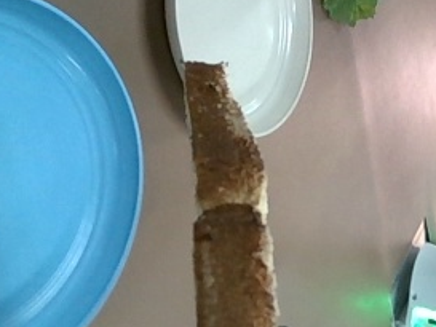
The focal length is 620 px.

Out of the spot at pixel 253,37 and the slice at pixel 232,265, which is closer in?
The slice at pixel 232,265 is closer.
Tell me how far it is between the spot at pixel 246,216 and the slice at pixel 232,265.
approx 1.1 cm
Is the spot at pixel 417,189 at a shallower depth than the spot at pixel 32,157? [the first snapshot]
no
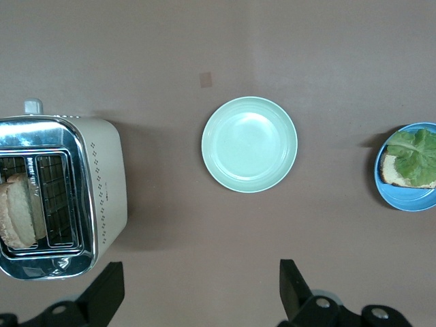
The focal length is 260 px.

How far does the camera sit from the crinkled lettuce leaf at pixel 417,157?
I'd estimate 56.9 cm.
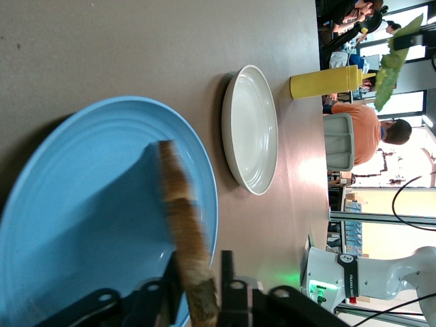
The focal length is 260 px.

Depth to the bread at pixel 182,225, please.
Its depth is about 14.4 cm.
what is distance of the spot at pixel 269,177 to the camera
47.8 cm.
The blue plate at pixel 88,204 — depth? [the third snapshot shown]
Maybe 17.8 cm.
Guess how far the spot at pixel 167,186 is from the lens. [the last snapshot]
I'd estimate 15.8 cm.
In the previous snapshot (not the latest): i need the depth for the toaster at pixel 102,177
Depth: 42.8 cm.
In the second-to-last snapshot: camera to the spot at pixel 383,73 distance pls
It's about 56.2 cm away.
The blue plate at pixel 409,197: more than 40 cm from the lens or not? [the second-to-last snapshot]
yes
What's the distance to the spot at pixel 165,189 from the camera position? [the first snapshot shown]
Roughly 46.6 cm.
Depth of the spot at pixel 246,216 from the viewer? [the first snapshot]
About 13.0 cm.
